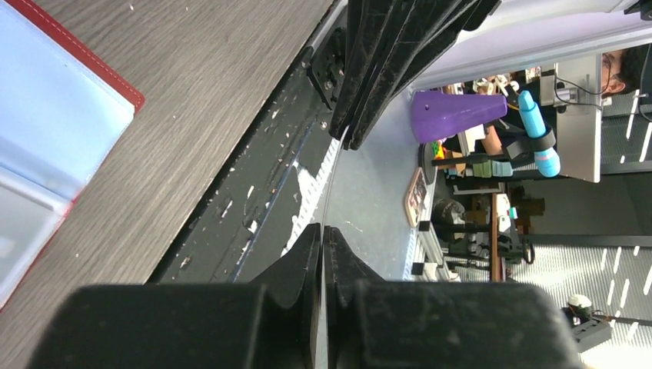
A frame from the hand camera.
Prompt: Tell me how far into the scene the point at (550,88) sits, measured from the camera. Use cm. Digits only.
Response: 86.5

Prompt: please estimate depth for the point at (334,202)
Use cm. Digits only.
Response: 45.4

Prompt: Which object has the greater depth, the point at (387,38) or the point at (391,256)?
Response: point at (391,256)

Prompt: If I'm looking through this camera, how far away is the point at (528,118)? Use cm. Digits only.
Response: 66.2

Prompt: If you stretched a string from the point at (191,260) straight to the point at (334,202), how long would it be? Use cm. Digits only.
Response: 23.0

Prompt: how far away is the point at (284,264) from the camera in this shot
Use cm. Digits only.
Response: 9.3

Prompt: How far off is the point at (191,260) from whoever took this picture? Use cm. Digits only.
Response: 25.9

Prompt: In three-dimensional space, how far apart are the point at (528,118) and the point at (550,88)? Use cm. Digits only.
Response: 29.9

